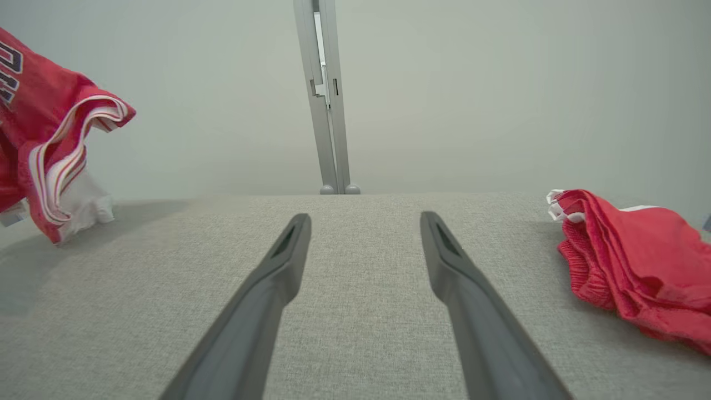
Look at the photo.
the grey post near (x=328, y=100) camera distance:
24.8 inches.
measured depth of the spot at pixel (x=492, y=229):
12.2 inches.
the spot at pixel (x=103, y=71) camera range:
25.7 inches.
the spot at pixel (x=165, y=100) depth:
26.5 inches.
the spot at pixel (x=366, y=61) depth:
22.8 inches.
